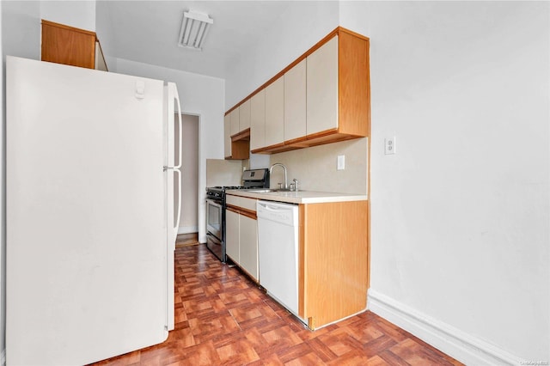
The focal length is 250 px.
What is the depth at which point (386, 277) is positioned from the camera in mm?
1814

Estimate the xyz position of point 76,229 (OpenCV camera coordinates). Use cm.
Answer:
(-106, 25, 134)

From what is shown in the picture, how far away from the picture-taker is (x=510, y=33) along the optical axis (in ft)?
3.94

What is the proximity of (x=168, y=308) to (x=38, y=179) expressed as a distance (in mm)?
1008

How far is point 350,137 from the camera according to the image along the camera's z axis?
2.02m

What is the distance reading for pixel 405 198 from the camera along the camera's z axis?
1681 mm

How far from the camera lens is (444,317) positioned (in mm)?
1463

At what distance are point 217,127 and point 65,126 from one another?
117 inches

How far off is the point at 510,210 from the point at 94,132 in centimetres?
215

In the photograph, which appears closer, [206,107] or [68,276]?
[68,276]

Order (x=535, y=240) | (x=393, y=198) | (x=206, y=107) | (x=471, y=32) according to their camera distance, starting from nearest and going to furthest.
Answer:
(x=535, y=240), (x=471, y=32), (x=393, y=198), (x=206, y=107)

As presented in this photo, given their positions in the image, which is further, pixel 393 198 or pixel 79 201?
pixel 393 198

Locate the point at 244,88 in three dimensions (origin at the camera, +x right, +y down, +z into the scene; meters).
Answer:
(-0.44, -1.35, 3.59)

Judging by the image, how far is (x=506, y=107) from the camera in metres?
1.21

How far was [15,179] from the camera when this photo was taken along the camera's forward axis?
1231 mm

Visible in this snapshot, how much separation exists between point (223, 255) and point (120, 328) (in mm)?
1615

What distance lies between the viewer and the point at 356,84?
189 cm

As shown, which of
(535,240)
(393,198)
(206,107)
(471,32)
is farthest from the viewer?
(206,107)

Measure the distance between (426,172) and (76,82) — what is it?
6.73ft

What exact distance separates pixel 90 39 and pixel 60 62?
277mm

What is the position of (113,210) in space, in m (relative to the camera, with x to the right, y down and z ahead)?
(-0.90, 0.15, 1.41)

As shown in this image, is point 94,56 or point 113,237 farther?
point 94,56

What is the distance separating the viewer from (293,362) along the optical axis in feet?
4.50
